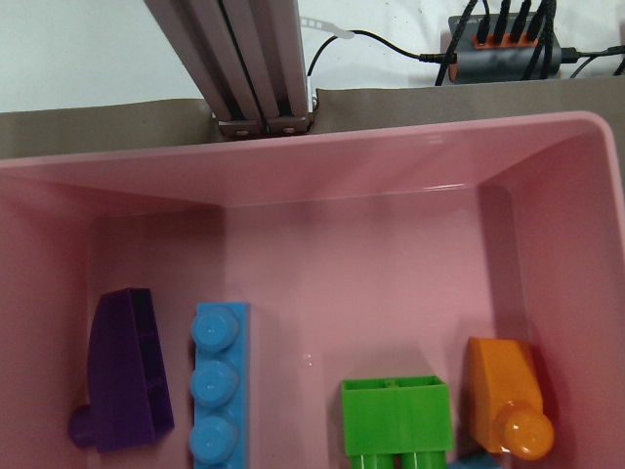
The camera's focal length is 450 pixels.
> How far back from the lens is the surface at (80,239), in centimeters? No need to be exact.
Around 32 cm.
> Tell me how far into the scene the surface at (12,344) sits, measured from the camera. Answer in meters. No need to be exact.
Around 0.25 m.
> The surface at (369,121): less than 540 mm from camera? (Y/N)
Y.
